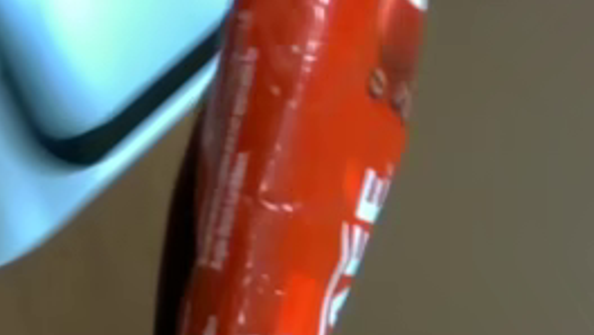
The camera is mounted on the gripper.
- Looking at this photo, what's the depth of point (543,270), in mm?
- 326 mm
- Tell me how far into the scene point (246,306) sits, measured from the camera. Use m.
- 0.063 m
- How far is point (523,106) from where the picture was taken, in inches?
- 11.3 in
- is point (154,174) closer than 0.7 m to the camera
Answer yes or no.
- Yes
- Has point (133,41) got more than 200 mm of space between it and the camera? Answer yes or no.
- No
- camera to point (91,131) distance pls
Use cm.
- 13.2 cm
